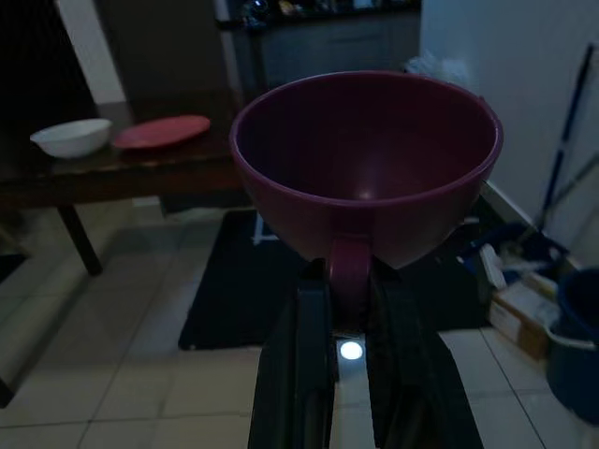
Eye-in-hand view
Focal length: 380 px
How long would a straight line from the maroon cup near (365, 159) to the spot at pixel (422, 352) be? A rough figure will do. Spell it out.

One hundred eighteen millimetres.

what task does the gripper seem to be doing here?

It seems to be picking up or moving a cup, which is held by its handle between the jaws.

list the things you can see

A maroon cup, gripper jaws, a wooden table with a white bowl and a red plate, a dark mat, a tiled floor, a cardboard box, a blue bucket and a dark counter at the back.

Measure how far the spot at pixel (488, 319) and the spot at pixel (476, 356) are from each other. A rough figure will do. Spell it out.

One hundred forty-four millimetres.

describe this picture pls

A gripper holds a maroon cup up in a dimly lit room with a tiled floor, a dark mat, a table with dishes on the left, and a bucket and box on the right.

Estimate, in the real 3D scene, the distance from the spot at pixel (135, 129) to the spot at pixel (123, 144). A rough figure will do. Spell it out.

Ninety-two millimetres.

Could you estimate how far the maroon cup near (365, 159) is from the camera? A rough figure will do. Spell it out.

One hundred seventy-six millimetres.

